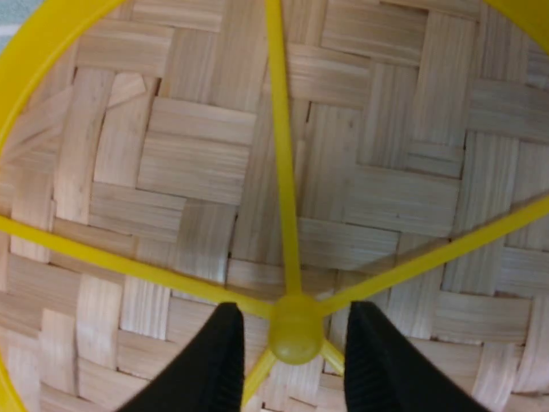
Could you work out the distance between the surface at (x=406, y=213) and the surface at (x=440, y=360)?
1.7 inches
Please report the distance between the lens and the surface at (x=434, y=87).
5.4 inches
Depth of the surface at (x=528, y=334) from the viewer?
5.7 inches
